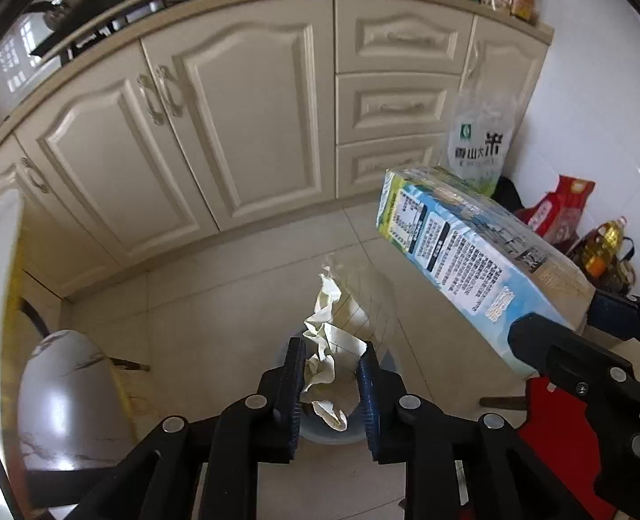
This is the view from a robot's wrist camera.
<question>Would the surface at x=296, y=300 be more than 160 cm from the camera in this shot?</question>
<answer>No.</answer>
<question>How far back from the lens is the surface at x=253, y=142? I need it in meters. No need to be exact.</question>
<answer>0.65</answer>
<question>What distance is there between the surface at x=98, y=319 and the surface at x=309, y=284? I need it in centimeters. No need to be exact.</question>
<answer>79</answer>
